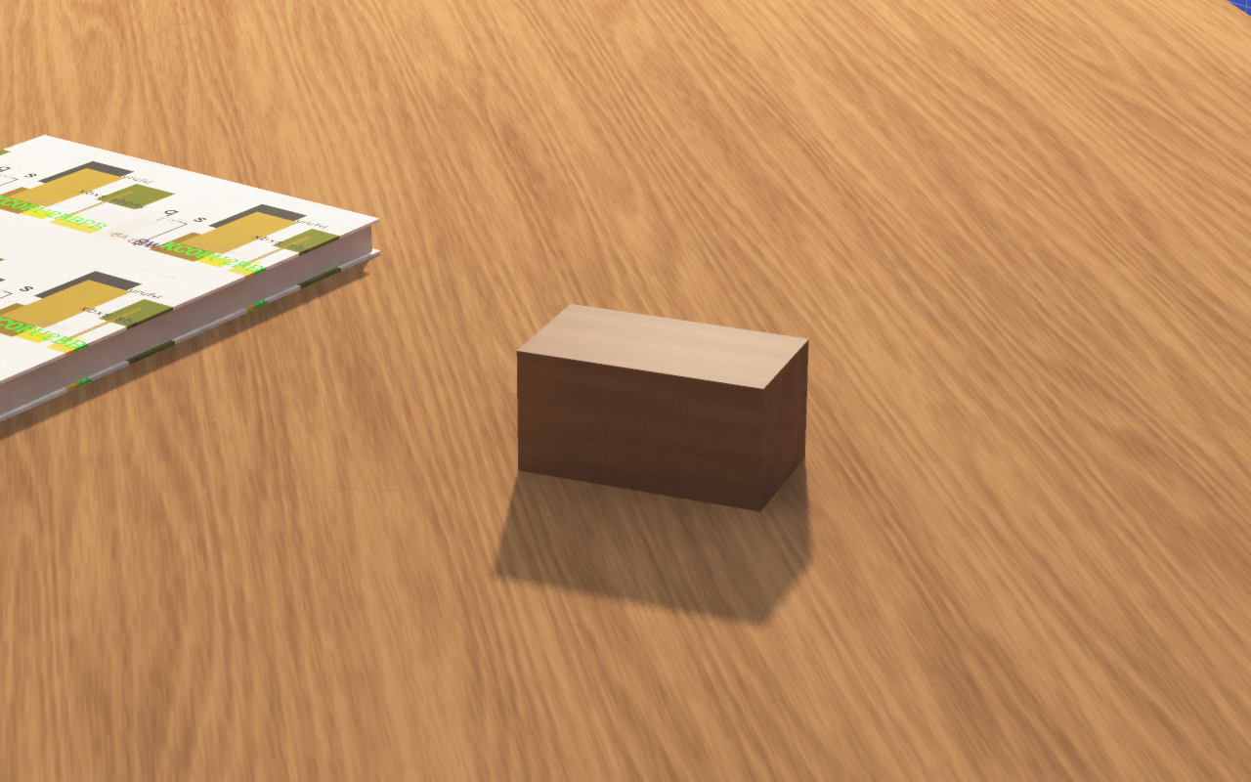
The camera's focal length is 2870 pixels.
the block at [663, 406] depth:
27.6 inches.
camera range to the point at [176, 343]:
31.5 inches.
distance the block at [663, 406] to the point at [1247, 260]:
9.7 inches.
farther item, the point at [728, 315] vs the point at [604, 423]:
The point at [728, 315].
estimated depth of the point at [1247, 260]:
34.1 inches.
